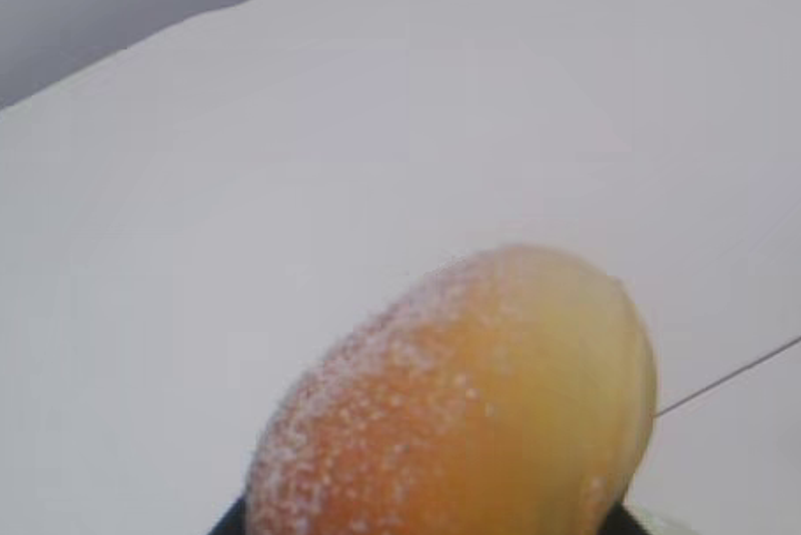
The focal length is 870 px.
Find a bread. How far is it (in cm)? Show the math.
Pixel: (438, 474)
Opposite edges: (249, 514), (606, 514)
Size in pixels = 606 - 249 = 357 px
Actual size: about 4.4 cm
Depth = focal length * actual size / size in pixels = 870 * 4.4 / 357 = 10.7 cm
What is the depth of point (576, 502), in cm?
10.5
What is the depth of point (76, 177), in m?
0.673
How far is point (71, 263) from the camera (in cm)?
60.1
